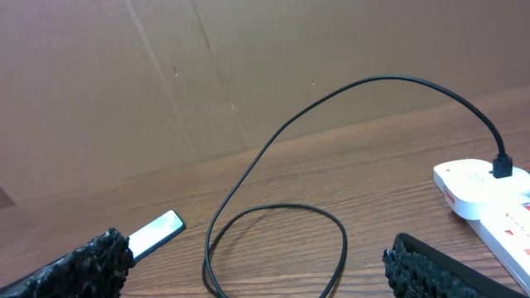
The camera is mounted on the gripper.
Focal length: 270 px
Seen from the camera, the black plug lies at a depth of 0.268 m.
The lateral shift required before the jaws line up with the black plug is 0.241 m right.
